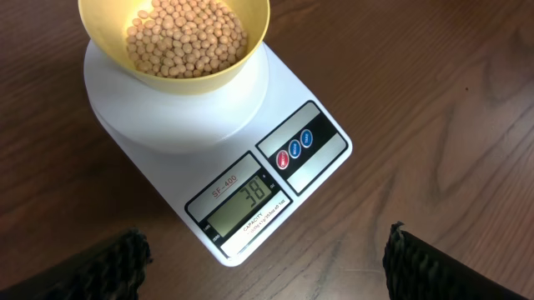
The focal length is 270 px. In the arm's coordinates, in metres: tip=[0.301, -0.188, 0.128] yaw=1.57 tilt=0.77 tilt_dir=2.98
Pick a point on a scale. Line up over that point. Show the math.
Scale: at (236, 148)
Spot straight below the gripper: (244, 239)
Error right in the picture ≈ -0.009 m
Error up in the picture ≈ 0.070 m
Picture right, in the arm's axes = (cos(yaw), sin(yaw)) = (cos(1.57), sin(1.57)) = (0.001, 1.000)
Picture up, in the arm's axes = (-sin(yaw), cos(yaw)) = (-1.000, 0.001)
Move = error right × picture right + error up × picture up = -0.009 × (0.001, 1.000) + 0.070 × (-1.000, 0.001) = (-0.070, -0.009) m
Target = tip + move = (0.301, -0.188) + (-0.070, -0.009) = (0.231, -0.197) m
Distance to move = √((-0.070)² + (-0.009)²) = 0.071 m
Lined up to begin with (within 0.02 m)? 0.071 ≥ 0.02, so no
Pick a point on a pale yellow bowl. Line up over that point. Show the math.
Pale yellow bowl: at (108, 16)
Spot straight below the gripper: (244, 239)
Error right in the picture ≈ -0.101 m
Error up in the picture ≈ 0.146 m
Picture right, in the arm's axes = (cos(yaw), sin(yaw)) = (cos(1.57), sin(1.57)) = (0.001, 1.000)
Picture up, in the arm's axes = (-sin(yaw), cos(yaw)) = (-1.000, 0.001)
Move = error right × picture right + error up × picture up = -0.101 × (0.001, 1.000) + 0.146 × (-1.000, 0.001) = (-0.146, -0.101) m
Target = tip + move = (0.301, -0.188) + (-0.146, -0.101) = (0.155, -0.289) m
Distance to move = √((-0.146)² + (-0.101)²) = 0.178 m
Lined up to begin with (within 0.02 m)? 0.178 ≥ 0.02, so no
